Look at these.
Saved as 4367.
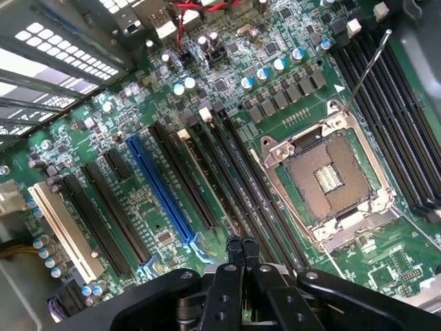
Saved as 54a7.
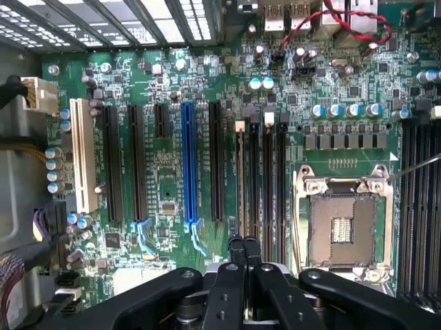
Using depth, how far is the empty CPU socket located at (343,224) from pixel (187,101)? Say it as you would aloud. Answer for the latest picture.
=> Fifteen centimetres.
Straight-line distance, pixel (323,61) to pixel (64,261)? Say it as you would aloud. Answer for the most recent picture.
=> Twenty-five centimetres.
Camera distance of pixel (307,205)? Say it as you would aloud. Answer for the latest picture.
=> Twenty-one centimetres.
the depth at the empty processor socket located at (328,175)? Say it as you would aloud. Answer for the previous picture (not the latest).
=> Twenty-one centimetres.
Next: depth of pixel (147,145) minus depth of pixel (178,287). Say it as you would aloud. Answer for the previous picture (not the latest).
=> Twelve centimetres.
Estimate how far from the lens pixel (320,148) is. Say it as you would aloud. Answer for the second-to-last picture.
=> Twenty centimetres.
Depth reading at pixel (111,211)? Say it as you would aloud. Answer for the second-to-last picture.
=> Twenty-one centimetres.
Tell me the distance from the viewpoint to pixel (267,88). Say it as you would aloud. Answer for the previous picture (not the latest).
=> Twenty centimetres.
